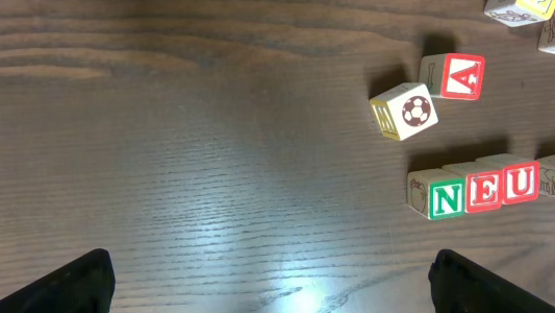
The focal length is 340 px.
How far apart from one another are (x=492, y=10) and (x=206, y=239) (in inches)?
10.81

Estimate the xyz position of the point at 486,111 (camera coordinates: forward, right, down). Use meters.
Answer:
(0.276, 0.169, -0.037)

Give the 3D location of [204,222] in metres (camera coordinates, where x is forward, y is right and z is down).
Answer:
(0.258, -0.056, 0.050)

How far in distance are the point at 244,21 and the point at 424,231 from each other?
8.76 inches

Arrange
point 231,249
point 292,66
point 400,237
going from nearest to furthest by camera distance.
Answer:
point 292,66 → point 231,249 → point 400,237

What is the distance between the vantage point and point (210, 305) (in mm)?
273

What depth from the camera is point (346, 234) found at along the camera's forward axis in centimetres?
27.8

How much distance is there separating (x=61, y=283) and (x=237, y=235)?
192mm

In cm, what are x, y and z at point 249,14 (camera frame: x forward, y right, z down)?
(23.3, -2.0, -9.9)

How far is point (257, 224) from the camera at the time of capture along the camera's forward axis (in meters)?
0.27

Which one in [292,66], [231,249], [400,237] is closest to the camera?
[292,66]

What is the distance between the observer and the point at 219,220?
0.26m

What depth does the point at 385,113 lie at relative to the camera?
0.24 m

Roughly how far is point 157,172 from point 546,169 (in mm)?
311

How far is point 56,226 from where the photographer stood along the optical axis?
0.24 meters

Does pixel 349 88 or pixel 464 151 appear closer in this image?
pixel 349 88

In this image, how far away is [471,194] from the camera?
25.4 cm

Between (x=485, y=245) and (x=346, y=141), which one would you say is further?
(x=485, y=245)

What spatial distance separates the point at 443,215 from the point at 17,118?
31.0cm

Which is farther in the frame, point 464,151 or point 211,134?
point 464,151

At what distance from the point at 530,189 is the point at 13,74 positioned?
381 mm

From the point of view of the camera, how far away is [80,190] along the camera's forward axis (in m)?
0.24

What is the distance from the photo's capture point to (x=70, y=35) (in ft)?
0.72
